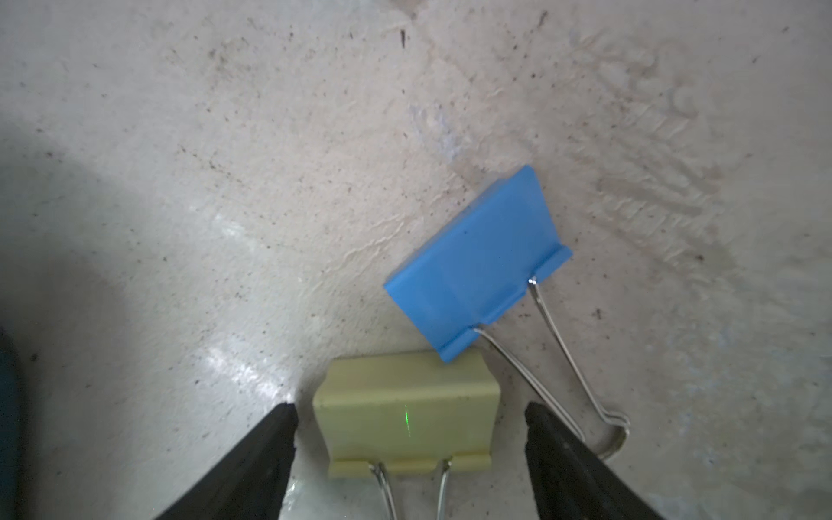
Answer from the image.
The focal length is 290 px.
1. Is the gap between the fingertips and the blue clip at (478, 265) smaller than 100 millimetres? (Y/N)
Y
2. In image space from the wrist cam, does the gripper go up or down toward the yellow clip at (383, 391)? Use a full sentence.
To point right at the yellow clip at (383, 391), the image-frame shift for the gripper is up.
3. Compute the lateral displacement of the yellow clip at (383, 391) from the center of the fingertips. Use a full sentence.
I need to move sideways to line up with the yellow clip at (383, 391), and the move is 9 millimetres to the left.
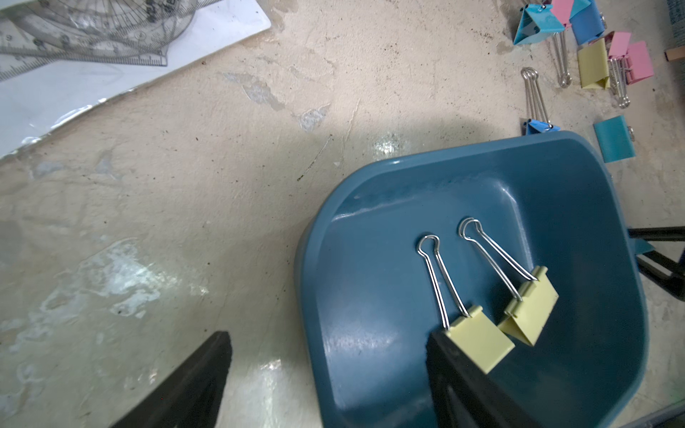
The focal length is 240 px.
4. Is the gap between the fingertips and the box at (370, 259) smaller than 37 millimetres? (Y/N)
N
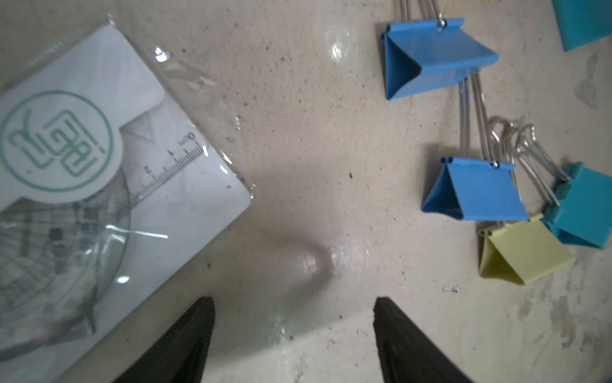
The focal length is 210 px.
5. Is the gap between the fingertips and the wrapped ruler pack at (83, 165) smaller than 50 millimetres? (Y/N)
N
